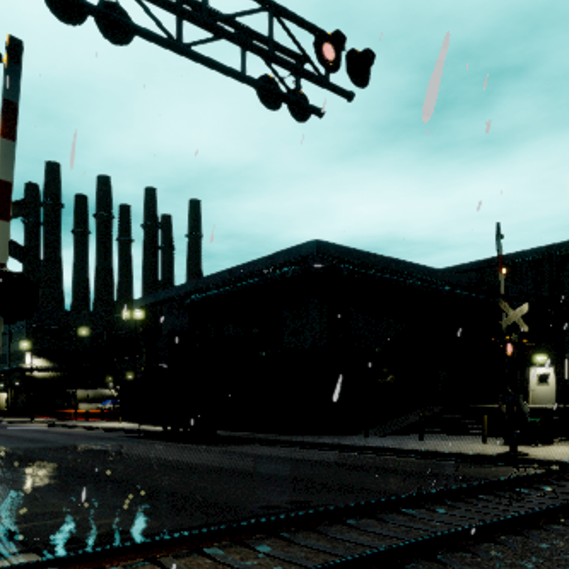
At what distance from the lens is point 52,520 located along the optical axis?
29.3 ft

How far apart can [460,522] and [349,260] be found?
24.5 metres

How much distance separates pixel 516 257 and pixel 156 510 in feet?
166

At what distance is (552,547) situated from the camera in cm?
719

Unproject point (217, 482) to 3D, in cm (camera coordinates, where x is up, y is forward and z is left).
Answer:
(-522, 1345, 174)

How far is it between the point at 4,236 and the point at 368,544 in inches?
276

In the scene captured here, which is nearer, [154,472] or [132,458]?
[154,472]

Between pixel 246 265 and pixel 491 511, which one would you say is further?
pixel 246 265

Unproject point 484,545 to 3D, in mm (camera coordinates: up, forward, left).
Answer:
(-3575, 7076, -2708)

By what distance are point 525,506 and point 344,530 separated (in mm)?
4060

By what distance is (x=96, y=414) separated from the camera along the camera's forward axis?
5577cm

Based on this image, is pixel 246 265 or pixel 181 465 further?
pixel 246 265

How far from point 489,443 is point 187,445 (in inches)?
544

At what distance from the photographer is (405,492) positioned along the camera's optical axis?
11967 mm

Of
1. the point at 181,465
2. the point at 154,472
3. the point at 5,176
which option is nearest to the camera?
the point at 5,176

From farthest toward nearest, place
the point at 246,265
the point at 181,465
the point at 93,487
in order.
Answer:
1. the point at 246,265
2. the point at 181,465
3. the point at 93,487

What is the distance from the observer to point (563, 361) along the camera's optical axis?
113ft

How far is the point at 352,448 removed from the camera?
2195 centimetres

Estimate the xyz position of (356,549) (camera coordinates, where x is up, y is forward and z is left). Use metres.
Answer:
(-3.58, 6.89, -0.97)

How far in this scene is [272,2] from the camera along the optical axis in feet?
34.5

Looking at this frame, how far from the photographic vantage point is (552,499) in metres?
10.7

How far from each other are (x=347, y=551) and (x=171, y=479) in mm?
8458

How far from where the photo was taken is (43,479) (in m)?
14.0
